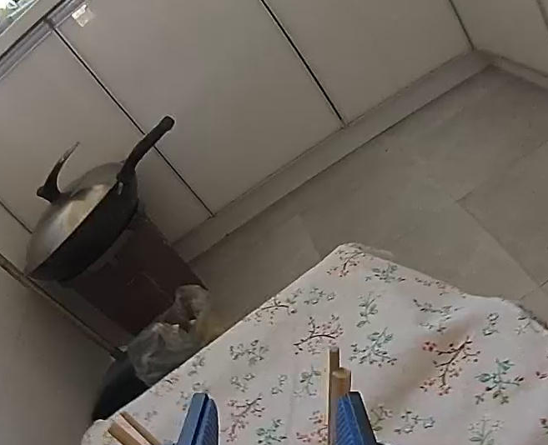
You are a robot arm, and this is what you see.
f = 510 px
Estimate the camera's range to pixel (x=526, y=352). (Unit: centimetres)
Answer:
about 37.5 cm
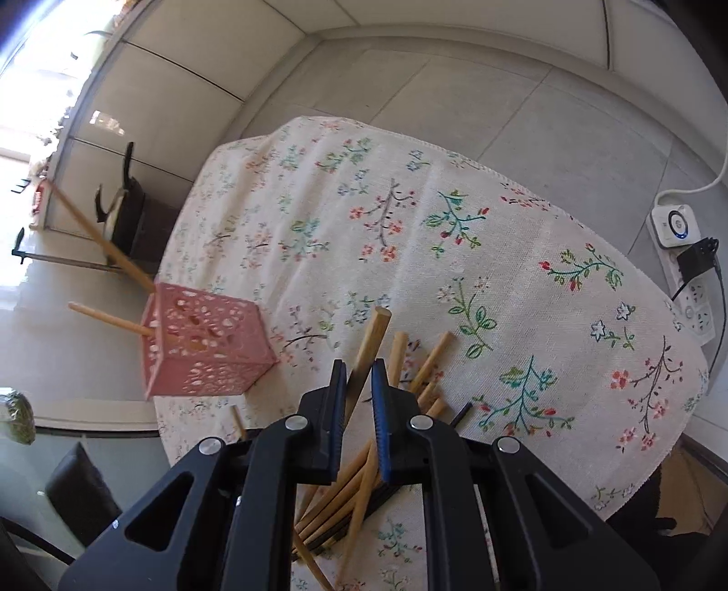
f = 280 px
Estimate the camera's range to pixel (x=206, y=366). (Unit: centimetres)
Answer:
about 18.1 cm
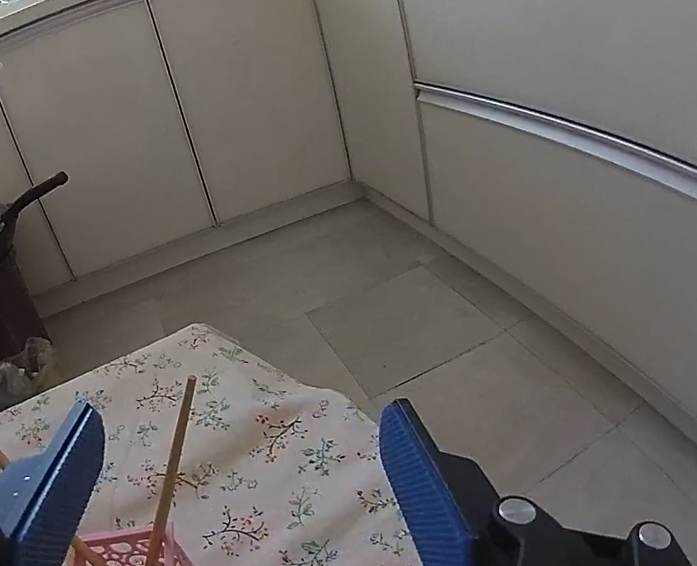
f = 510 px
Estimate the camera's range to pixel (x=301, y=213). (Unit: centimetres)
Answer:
about 142.3 cm
